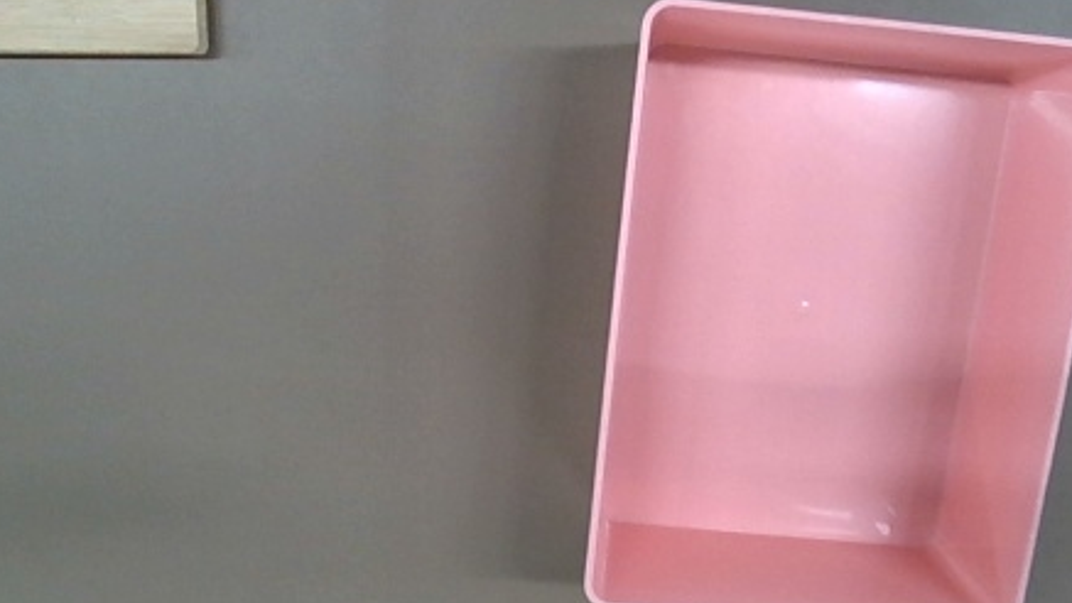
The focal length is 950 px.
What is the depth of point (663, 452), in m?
0.601
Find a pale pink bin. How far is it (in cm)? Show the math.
Location: (859, 207)
Endpoints: (613, 301), (1069, 348)
Apparent size = √((1069 − 613)² + (348 − 301)²) = 458 px
Actual size ≈ 25.3 cm
Distance from the camera = focal length × actual size / apparent size = 950 × 25.3 / 458 = 52.5 cm
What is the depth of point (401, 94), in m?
0.562
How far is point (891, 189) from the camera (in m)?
0.571
